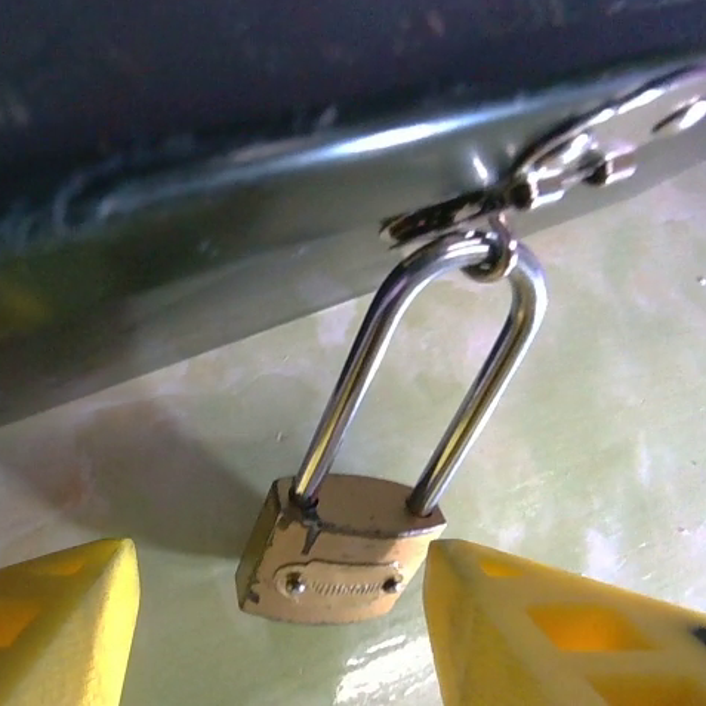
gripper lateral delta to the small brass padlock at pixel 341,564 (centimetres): 1.0 to the right
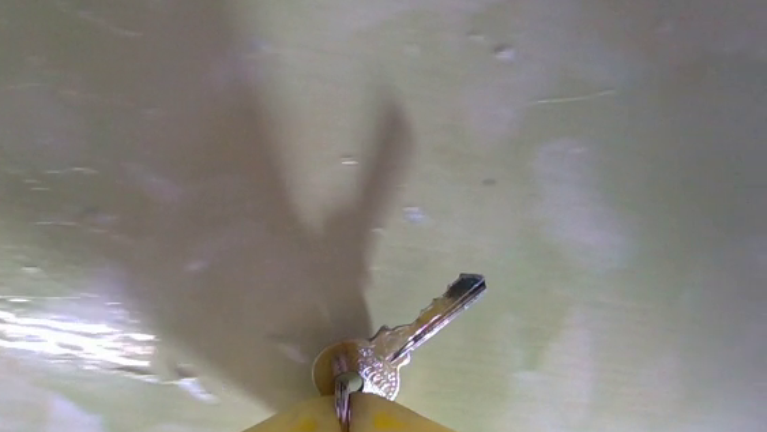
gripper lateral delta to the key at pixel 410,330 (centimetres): 1.2 to the right
